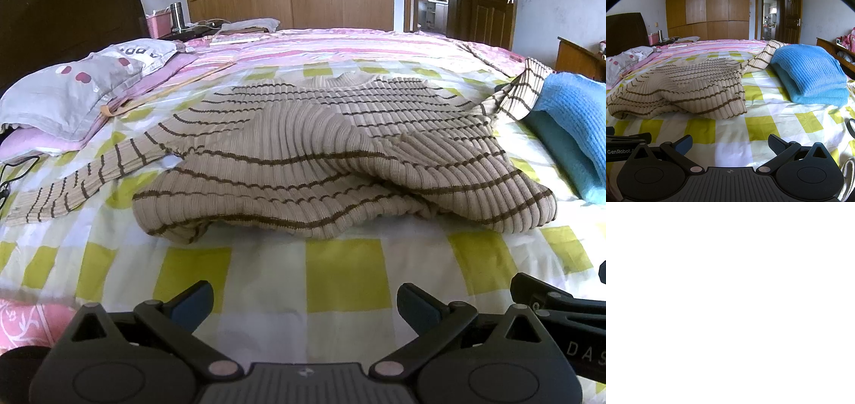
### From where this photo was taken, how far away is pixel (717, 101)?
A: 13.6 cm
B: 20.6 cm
B

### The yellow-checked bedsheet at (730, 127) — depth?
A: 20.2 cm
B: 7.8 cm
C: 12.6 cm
A

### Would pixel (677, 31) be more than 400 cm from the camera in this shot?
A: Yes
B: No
B

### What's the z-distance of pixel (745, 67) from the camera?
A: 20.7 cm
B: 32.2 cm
B

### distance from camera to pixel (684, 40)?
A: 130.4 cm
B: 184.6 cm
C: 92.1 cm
A

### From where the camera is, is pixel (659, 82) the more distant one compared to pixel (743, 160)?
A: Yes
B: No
A

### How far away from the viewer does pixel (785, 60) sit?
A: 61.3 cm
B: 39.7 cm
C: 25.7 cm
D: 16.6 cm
C

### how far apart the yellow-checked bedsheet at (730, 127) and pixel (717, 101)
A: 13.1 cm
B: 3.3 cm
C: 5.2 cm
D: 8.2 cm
C

